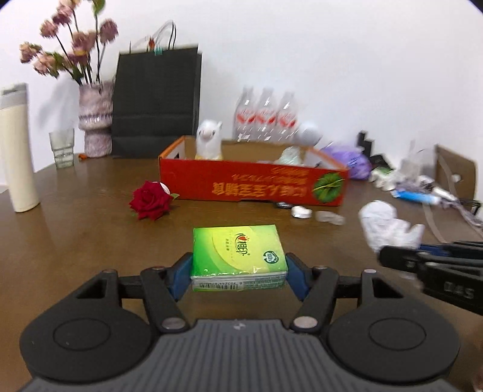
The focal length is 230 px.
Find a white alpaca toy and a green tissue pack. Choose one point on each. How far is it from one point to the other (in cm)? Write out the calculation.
White alpaca toy: pixel (208, 140), depth ≈ 42.0 cm
Green tissue pack: pixel (238, 256), depth ≈ 13.7 cm
Difference in the image plane ≈ 16.5 cm
Depth difference = 42.0 − 13.7 = 28.3 cm
Distance = √(difference in the image plane² + depth difference²) = √(16.5² + 28.3²) = 32.8 cm
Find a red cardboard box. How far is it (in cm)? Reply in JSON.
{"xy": [253, 185], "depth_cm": 35.5}
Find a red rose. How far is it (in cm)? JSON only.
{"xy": [151, 200], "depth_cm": 28.4}
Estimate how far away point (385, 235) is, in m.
0.168
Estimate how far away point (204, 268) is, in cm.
12.9
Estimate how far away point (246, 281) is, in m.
0.128
